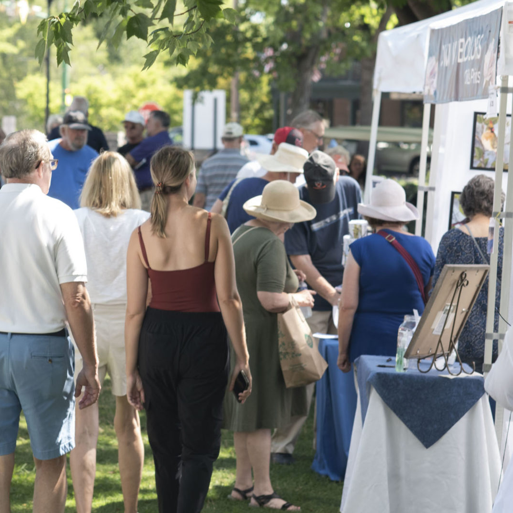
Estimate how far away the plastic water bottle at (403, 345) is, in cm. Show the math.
Edges: (411, 314), (398, 371)
Physical size ≈ 28.5 cm
Size in the image = √((411 - 398)² + (371 - 314)²) = 58 px
Focal length ≈ 1840 px
Depth = focal length · physical size / size in the image = 1840 · 28.5 / 58 = 904.1 cm
